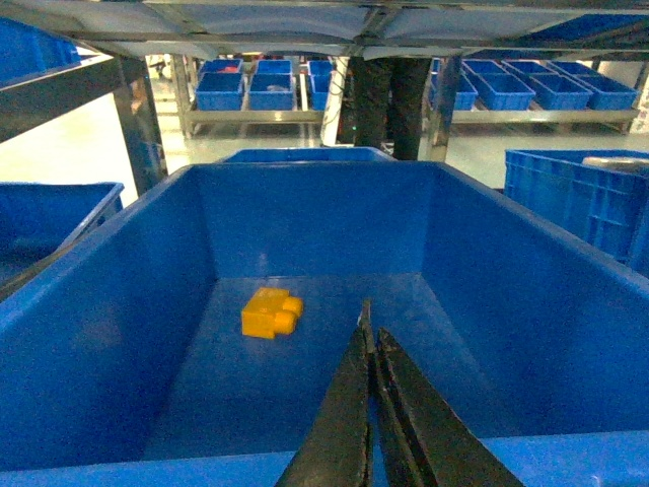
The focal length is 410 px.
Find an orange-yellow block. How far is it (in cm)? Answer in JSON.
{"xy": [271, 311], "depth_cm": 45.9}
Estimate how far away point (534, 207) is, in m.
0.841
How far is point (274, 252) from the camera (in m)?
0.587
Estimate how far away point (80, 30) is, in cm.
55.5
